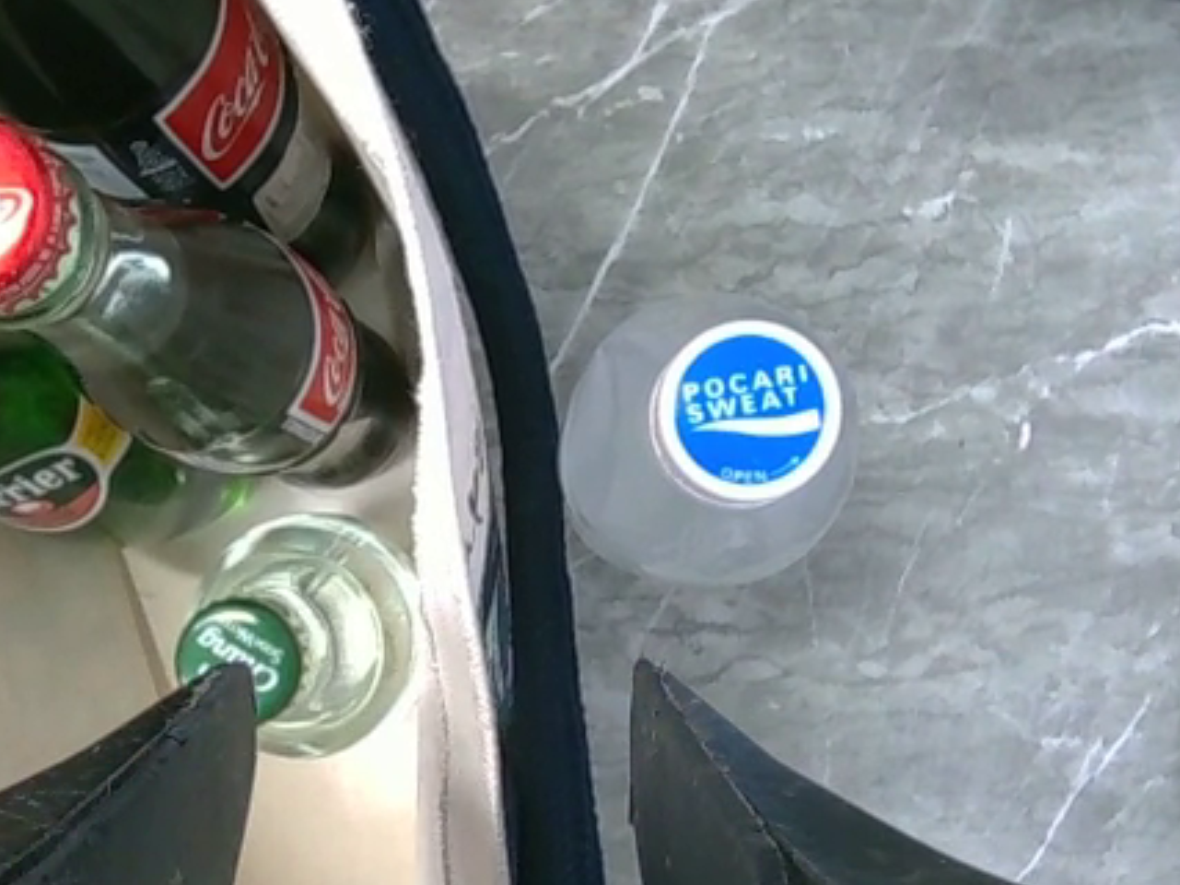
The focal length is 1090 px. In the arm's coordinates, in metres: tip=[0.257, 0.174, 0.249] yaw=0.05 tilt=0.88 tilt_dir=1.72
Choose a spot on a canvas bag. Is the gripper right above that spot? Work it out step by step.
Canvas bag: pixel (432, 496)
Going straight down, the gripper lands at: (435, 693)
Gap right in the image ≈ 0.001 m
Gap up in the image ≈ 0.026 m
Image right, in the arm's axes = (cos(yaw), sin(yaw)) = (cos(0.05), sin(0.05)) = (0.999, 0.050)
Image up, in the arm's axes = (-sin(yaw), cos(yaw)) = (-0.050, 0.999)
Move = gap right × image right + gap up × image up = 0.001 × (0.999, 0.050) + 0.026 × (-0.050, 0.999) = (0.000, 0.026) m
Goal = tip + move = (0.257, 0.174) + (0.000, 0.026) = (0.257, 0.200) m
Distance to move = √(0.000² + 0.026²) = 0.026 m
Lined up (within 0.02 m)? 0.026 ≥ 0.02, so no
